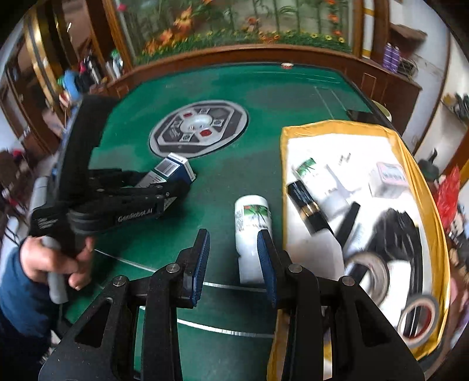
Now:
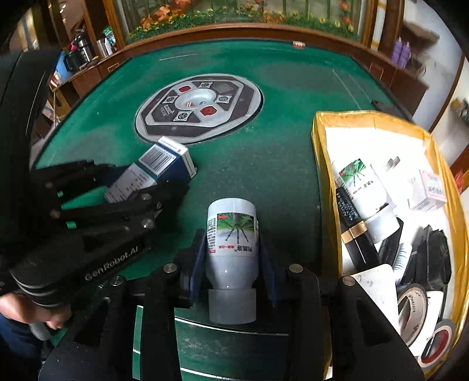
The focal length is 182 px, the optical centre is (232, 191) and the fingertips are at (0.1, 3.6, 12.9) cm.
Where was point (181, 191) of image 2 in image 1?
[185, 189]
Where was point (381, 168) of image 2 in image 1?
[336, 163]
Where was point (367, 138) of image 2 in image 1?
[327, 142]
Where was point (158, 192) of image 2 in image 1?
[168, 185]
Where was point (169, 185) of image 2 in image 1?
[175, 183]
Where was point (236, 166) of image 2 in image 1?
[225, 173]
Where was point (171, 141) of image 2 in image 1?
[177, 155]
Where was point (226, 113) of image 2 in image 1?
[219, 134]
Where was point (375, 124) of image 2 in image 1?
[335, 130]
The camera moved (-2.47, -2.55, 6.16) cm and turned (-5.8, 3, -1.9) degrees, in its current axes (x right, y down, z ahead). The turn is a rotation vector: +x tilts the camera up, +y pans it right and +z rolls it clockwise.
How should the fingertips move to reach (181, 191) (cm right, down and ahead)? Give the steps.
In image 1: (185, 189)
Lens distortion: small
Without the rotation = (185, 189) rotated by (5.8, -3, 1.9) degrees = (175, 169)
Parallax in y = 169 − 191 = -22 px
Pixels from centre = 169 − 191 = -22 px
Depth = (focal length × move down − pixels from centre × move ahead) ÷ parallax = (182 × (-2.55) − (-22) × 6.16) ÷ (-22) = (-464.1 − (-135.52)) ÷ (-22) = -328.58 ÷ (-22) = 14.9 cm
Right of the camera = (x − centre x) × depth ÷ focal length = (181 − 232) × 14.9 ÷ 182 = -4.2 cm
Down from the camera = (y − centre y) × depth ÷ focal length = (191 − 191) × 14.9 ÷ 182 = 0.0 cm
From the fingertips = (right, down, depth) − fingertips = (-4.2, 0.0, 14.9) − (0.1, 3.6, 12.9) = (-4.3, -3.6, 2.0) cm
Between the fingers? no
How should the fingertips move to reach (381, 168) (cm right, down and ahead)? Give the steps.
In image 1: (336, 163)
Lens distortion: too large to triangulate
Estimated depth ≈ 12.2 cm
Right of the camera ≈ 13.6 cm
Down from the camera ≈ -2.1 cm
From the fingertips = (right, down, depth) − fingertips = (13.6, -2.1, 12.2) − (0.1, 3.6, 12.9) = (13.5, -5.7, -0.7) cm
Between the fingers? no
